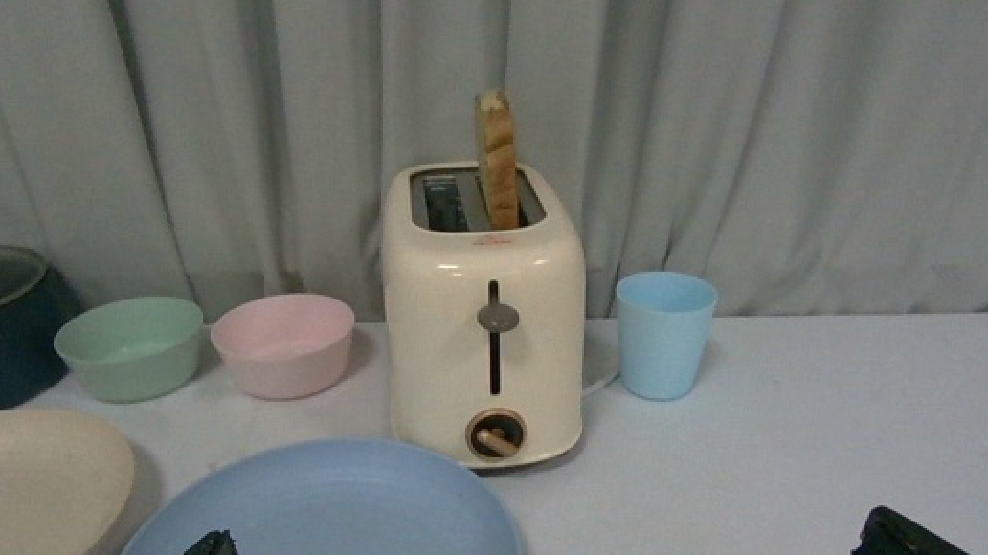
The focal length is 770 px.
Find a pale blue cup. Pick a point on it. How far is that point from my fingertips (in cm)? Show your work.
Where the fingertips would meet: pixel (512, 536), depth: about 10.0 cm
Pale blue cup: pixel (663, 360), depth: about 57.8 cm
Forward = object depth - fingertip depth = 57.8 - 10.0 = 47.8 cm
Right of the fingertips: about 15.2 cm
Down from the fingertips: about -2.6 cm
Straight-line distance = sqrt(forward^2 + right^2 + down^2) = sqrt(47.8^2 + 15.2^2 + (-2.6)^2) = 50.2 cm
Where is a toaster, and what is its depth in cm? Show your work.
Pixel: (483, 303)
Opposite edges: (386, 319), (583, 308)
Size in the image = sqrt((583 - 386)^2 + (319 - 308)^2) = 197 px
Actual size: about 12.5 cm
Depth = focal length * actual size / size in the image = 770 * 12.5 / 197 = 48.9 cm
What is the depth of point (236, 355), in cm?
59.2
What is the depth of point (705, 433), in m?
0.566
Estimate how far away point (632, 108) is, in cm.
61.1
